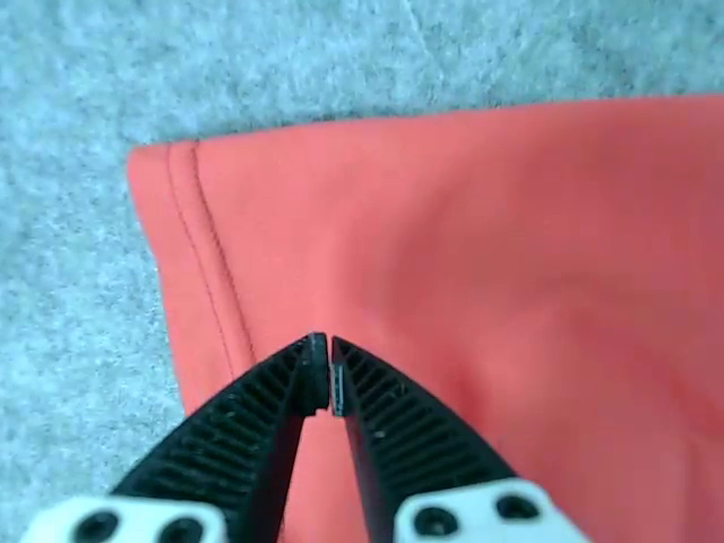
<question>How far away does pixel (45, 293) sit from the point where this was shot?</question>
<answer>Pixel (45, 293) has a depth from the camera of 170 mm.</answer>
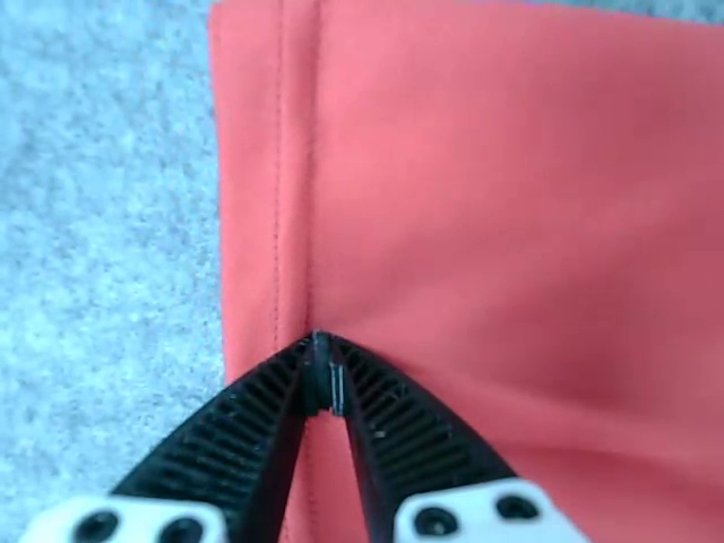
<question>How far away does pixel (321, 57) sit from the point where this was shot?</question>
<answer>Pixel (321, 57) has a depth from the camera of 121 mm.</answer>
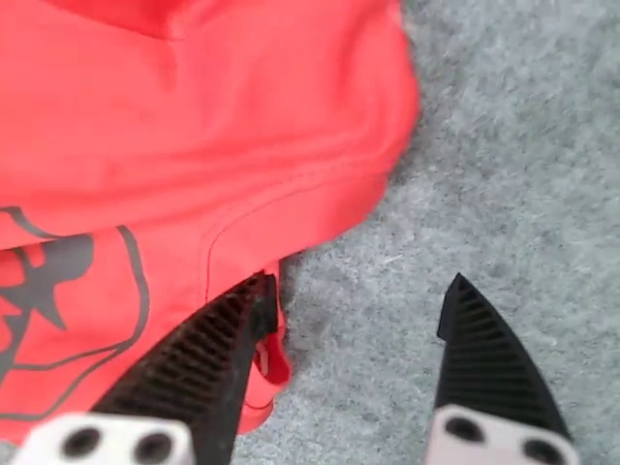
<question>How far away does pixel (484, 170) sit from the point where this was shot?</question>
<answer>Pixel (484, 170) has a depth from the camera of 160 mm.</answer>
